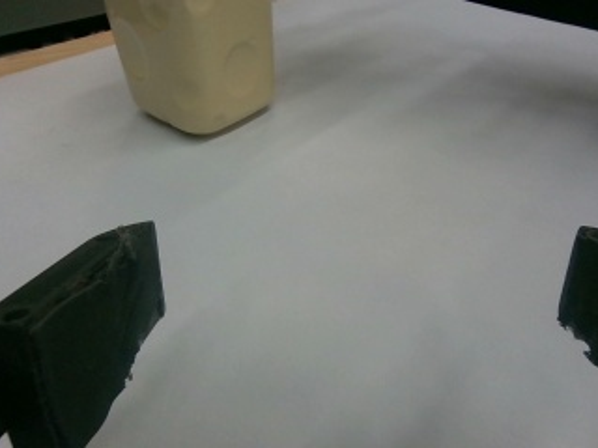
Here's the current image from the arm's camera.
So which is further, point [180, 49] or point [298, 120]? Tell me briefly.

Point [298, 120], by depth.

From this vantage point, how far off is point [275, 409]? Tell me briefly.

Looks like 14.7 centimetres.

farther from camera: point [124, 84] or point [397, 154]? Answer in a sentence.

Point [124, 84] is farther.

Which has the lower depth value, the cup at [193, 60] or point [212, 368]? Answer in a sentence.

Point [212, 368] is closest.

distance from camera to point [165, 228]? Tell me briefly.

Around 21.5 centimetres.

